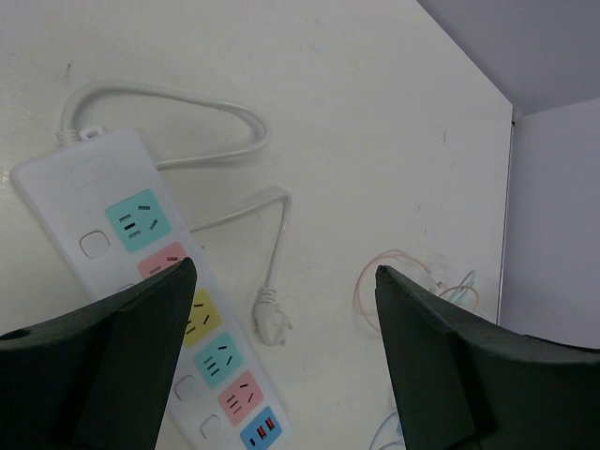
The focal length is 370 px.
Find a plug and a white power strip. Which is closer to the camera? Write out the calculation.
Plug: at (272, 322), depth ≈ 33.2 cm
White power strip: at (97, 192), depth ≈ 23.3 cm
Depths: 23.3 < 33.2
Closer: white power strip
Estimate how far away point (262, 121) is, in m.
0.345
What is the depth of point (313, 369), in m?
0.396
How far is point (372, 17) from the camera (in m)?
0.464
